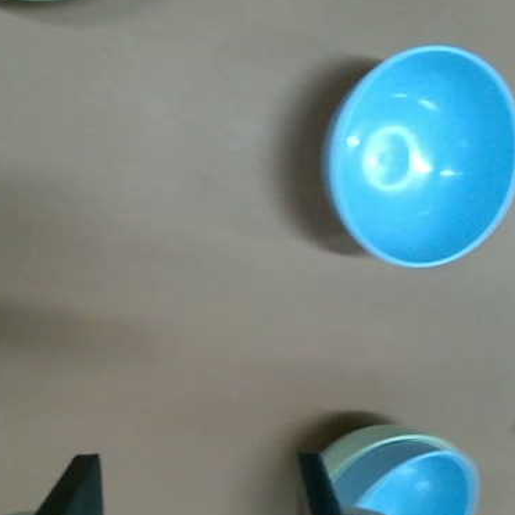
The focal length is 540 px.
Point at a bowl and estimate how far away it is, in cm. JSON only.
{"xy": [425, 145], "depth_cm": 37.6}
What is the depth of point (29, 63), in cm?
30.8
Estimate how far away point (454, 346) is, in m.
0.437
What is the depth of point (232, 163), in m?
0.354
